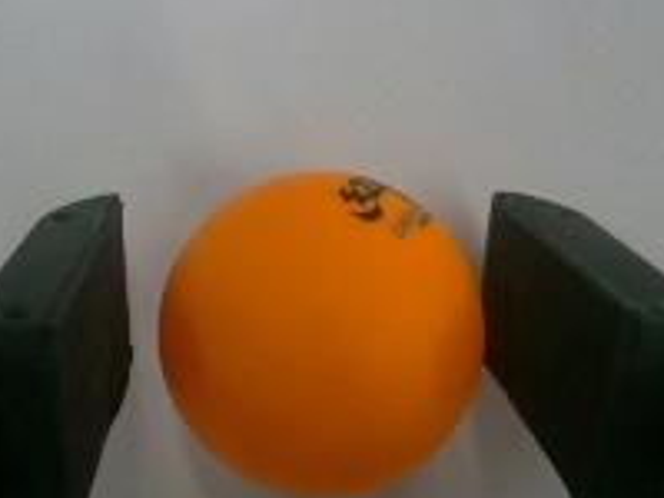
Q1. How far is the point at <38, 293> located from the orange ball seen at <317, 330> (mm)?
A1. 29

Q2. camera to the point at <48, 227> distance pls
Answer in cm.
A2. 8.5

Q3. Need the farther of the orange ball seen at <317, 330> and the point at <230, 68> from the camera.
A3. point at <230, 68>

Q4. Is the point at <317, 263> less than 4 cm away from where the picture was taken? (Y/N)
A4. N

